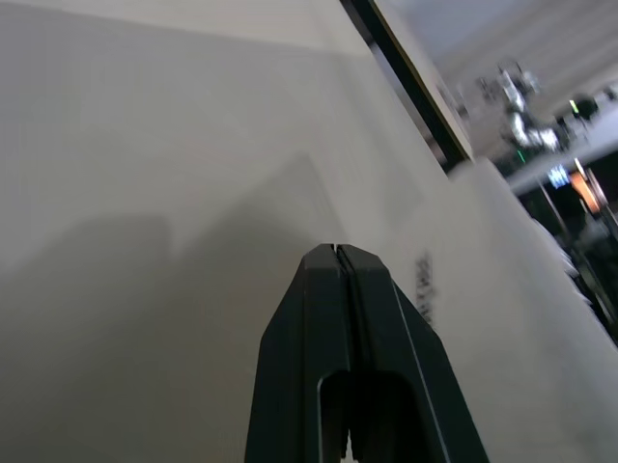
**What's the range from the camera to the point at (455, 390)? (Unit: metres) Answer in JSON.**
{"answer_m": 0.06}

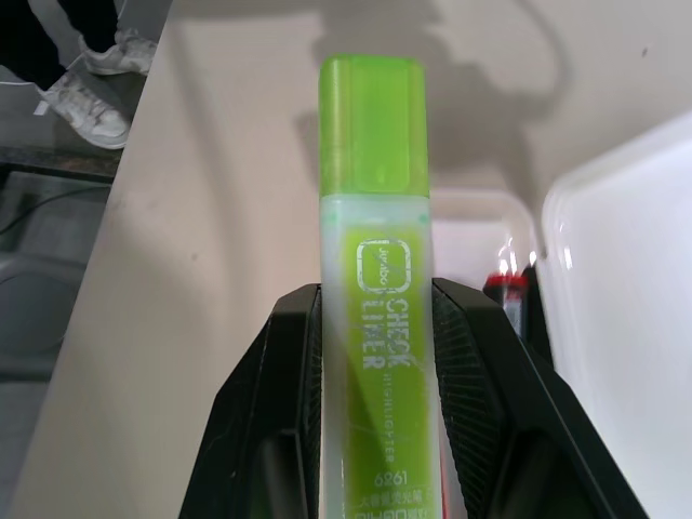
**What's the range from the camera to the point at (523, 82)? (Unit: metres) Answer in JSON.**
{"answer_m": 0.23}

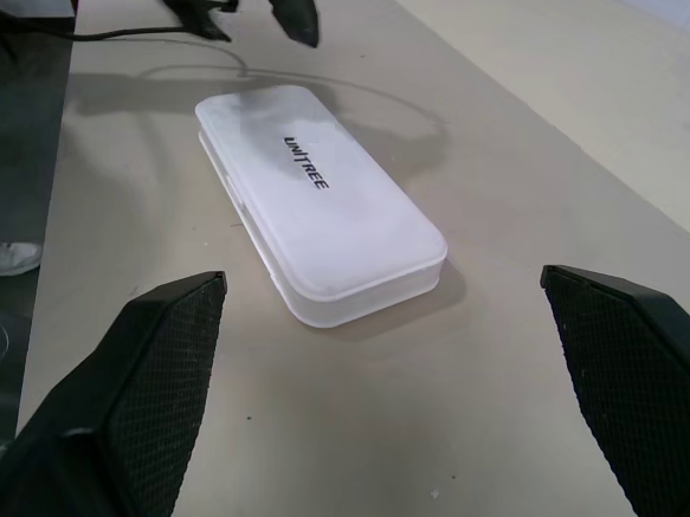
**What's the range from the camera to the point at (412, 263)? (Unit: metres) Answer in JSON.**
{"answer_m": 0.24}

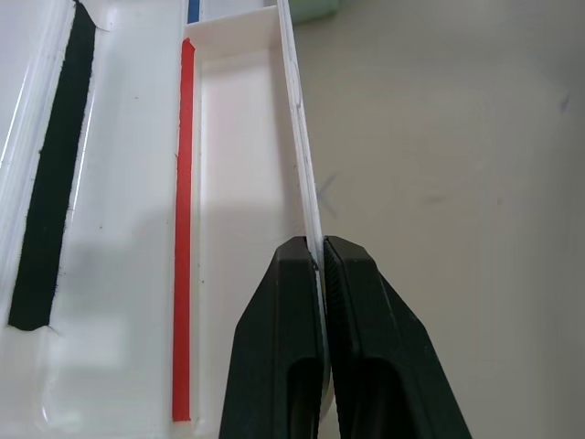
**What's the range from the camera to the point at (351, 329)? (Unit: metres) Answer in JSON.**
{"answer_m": 0.06}

